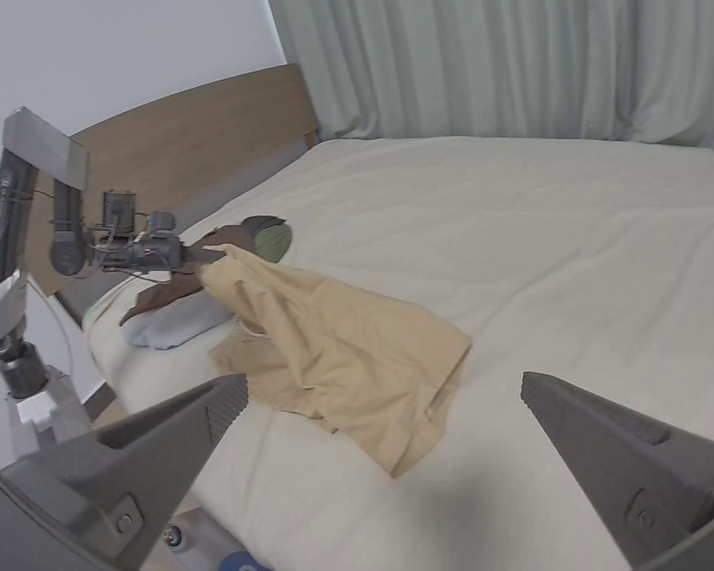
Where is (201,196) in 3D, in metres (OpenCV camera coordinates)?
(-0.656, -0.348, 1.128)

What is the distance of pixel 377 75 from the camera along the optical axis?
117.9cm

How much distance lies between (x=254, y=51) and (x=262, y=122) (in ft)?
1.326

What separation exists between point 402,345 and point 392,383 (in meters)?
0.055

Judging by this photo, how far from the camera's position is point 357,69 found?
1212mm

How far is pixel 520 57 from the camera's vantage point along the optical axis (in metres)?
0.839

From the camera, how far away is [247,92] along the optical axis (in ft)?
3.743

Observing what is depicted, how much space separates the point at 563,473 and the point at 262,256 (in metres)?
0.728

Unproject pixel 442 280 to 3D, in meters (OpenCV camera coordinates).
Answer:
(0.160, -0.006, 0.546)

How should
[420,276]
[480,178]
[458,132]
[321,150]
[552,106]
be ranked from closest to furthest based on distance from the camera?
[420,276]
[480,178]
[552,106]
[458,132]
[321,150]

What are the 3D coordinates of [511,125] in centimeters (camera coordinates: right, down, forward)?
(66.6, -67.1, 104.8)

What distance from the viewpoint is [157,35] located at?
2.618 ft

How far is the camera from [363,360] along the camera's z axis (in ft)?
1.432

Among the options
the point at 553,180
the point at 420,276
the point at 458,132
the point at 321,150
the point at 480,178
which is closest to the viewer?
the point at 420,276

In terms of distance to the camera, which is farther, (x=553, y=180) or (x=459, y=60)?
(x=459, y=60)

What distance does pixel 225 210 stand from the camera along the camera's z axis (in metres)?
1.088

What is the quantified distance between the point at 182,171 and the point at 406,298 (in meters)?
1.011

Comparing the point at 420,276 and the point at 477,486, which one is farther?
the point at 420,276

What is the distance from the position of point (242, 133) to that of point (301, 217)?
2.118ft

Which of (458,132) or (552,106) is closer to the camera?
(552,106)

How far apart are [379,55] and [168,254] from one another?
50.51 inches

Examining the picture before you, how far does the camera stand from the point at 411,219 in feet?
2.409

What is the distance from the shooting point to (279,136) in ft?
4.423
